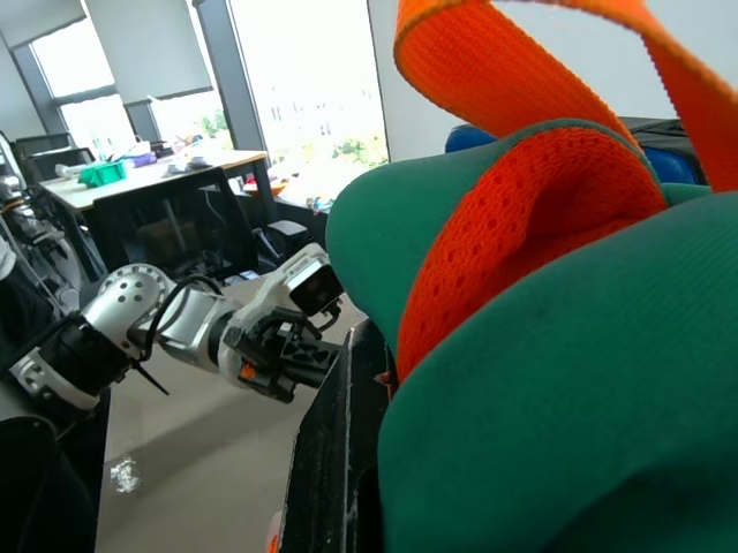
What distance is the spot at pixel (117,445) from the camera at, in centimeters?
42 centimeters
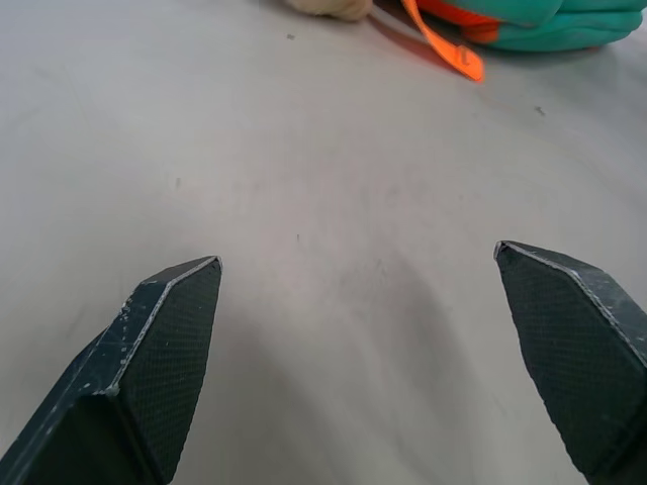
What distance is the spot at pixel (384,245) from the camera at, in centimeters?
14 centimeters
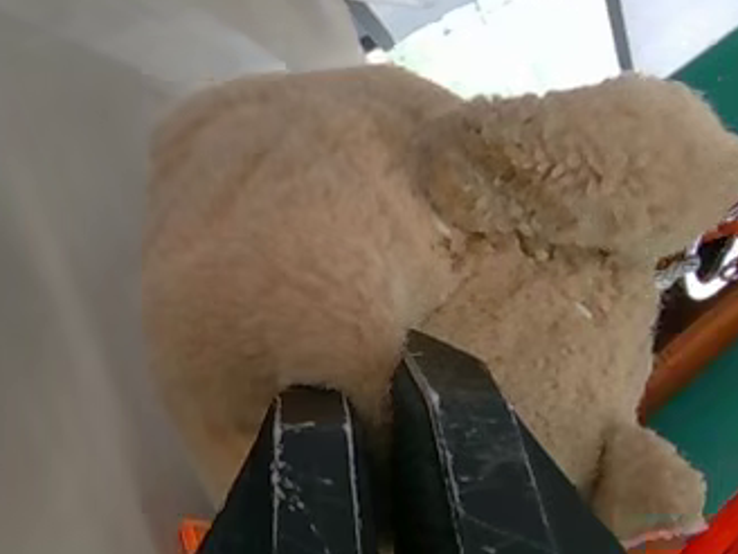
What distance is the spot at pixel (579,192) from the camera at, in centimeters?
11 centimeters
